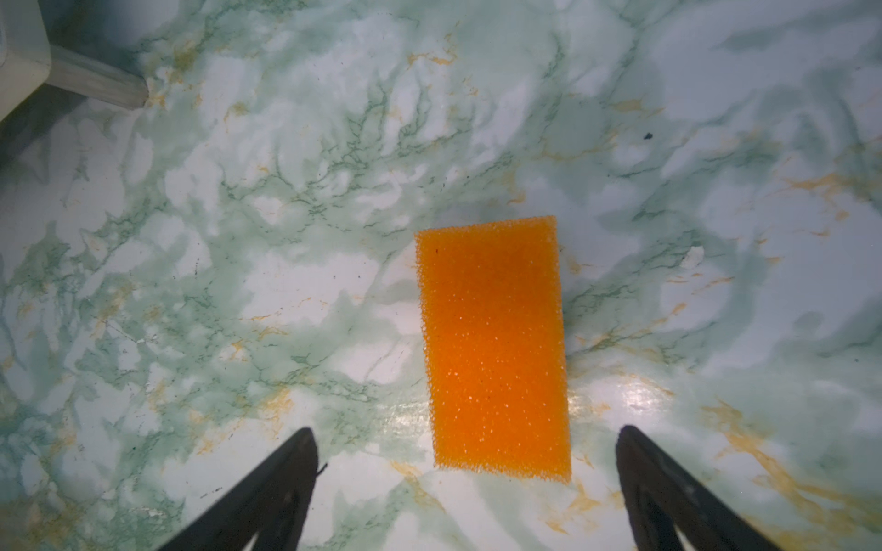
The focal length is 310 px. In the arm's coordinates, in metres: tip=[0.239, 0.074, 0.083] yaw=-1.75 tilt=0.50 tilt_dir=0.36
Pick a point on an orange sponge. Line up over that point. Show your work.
Orange sponge: at (494, 348)
Spot straight below the gripper: (492, 375)
Error right in the image ≈ 0.001 m
Error up in the image ≈ 0.012 m
Image right, in the arm's axes = (cos(yaw), sin(yaw)) = (cos(-1.75), sin(-1.75)) = (-0.178, -0.984)
Image up, in the arm's axes = (-sin(yaw), cos(yaw)) = (0.984, -0.178)
Move = error right × image right + error up × image up = 0.001 × (-0.178, -0.984) + 0.012 × (0.984, -0.178) = (0.012, -0.003) m
New position = tip + move = (0.239, 0.074) + (0.012, -0.003) = (0.251, 0.071) m
Distance to move = √(0.012² + (-0.003)²) = 0.012 m
Lined up already (within 0.02 m)? 0.012 < 0.02, so yes
